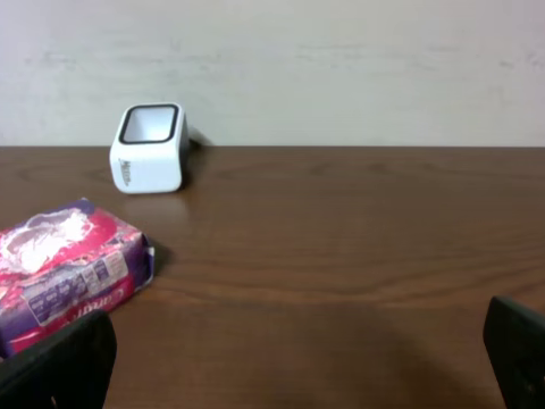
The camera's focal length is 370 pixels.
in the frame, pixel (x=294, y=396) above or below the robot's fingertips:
below
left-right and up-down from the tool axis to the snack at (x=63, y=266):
left: 175 mm and down: 89 mm
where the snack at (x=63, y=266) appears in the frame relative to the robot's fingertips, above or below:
above
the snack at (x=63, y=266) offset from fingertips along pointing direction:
161 mm
